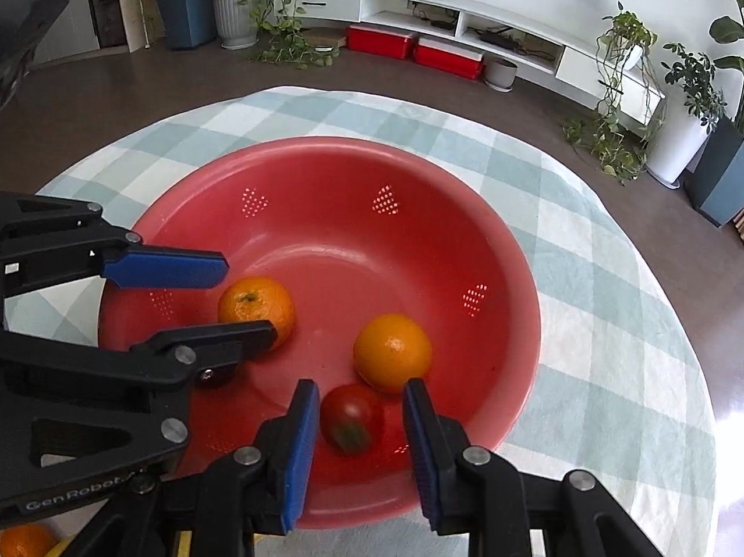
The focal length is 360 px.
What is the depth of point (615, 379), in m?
0.181
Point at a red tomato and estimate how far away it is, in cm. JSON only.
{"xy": [352, 419], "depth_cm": 12.9}
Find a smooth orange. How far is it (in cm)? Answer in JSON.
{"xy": [393, 352], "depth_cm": 15.2}
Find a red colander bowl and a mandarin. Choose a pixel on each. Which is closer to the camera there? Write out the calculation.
Red colander bowl: pixel (329, 146), depth ≈ 19.0 cm
Mandarin: pixel (256, 309), depth ≈ 15.9 cm
Depths: 15.9 < 19.0
Closer to the camera: mandarin
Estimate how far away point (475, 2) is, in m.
1.260
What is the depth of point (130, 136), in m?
0.285
